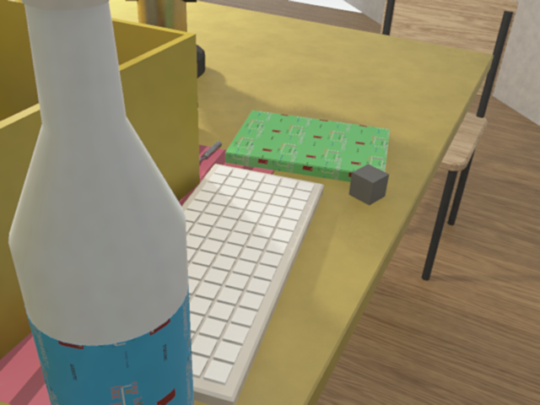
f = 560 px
The range from the camera to the book seen at (307, 146) is seventy centimetres.
Comparing the cube seen at (369, 184) and point (36, 23), the more distant object is the cube seen at (369, 184).
Of point (272, 161) and point (125, 32), the one in front from the camera's view is point (125, 32).
The actual distance between the book seen at (307, 146) and point (437, 395) is close to one hundred nine centimetres.
The Euclidean distance from point (125, 369) to the cube seen at (369, 184) measures forty-one centimetres.
